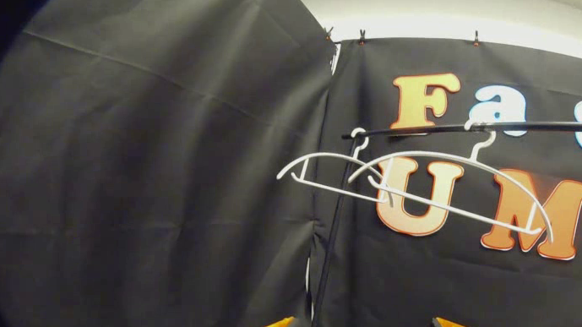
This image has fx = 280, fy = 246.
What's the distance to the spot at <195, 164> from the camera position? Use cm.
60.0 centimetres
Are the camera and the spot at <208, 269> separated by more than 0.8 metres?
No
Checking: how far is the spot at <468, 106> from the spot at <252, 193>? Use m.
0.780 metres
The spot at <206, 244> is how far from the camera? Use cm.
63.1 centimetres
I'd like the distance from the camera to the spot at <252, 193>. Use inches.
30.5 inches
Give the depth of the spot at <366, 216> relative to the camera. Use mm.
910 millimetres
